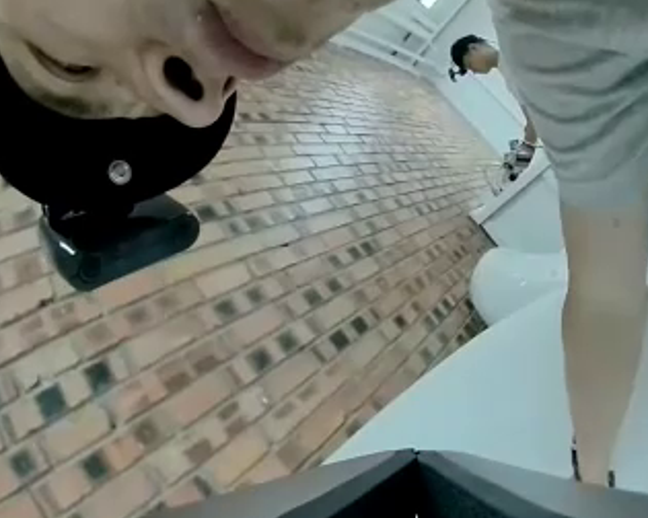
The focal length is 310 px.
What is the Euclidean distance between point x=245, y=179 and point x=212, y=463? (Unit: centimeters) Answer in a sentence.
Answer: Taking depth into account, point x=245, y=179 and point x=212, y=463 are 68.1 cm apart.
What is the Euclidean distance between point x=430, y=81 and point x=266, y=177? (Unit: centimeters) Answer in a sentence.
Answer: Taking depth into account, point x=430, y=81 and point x=266, y=177 are 304.5 cm apart.
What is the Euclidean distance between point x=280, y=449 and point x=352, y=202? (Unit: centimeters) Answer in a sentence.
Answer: Taking depth into account, point x=280, y=449 and point x=352, y=202 are 77.3 cm apart.
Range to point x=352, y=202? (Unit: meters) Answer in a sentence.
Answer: The camera is separated from point x=352, y=202 by 1.043 m.
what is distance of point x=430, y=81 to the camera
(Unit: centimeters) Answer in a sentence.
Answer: The z-distance from the camera to point x=430, y=81 is 305.8 cm.
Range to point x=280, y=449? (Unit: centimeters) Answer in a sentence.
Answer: Relative to the camera, point x=280, y=449 sits at a depth of 51.0 cm.
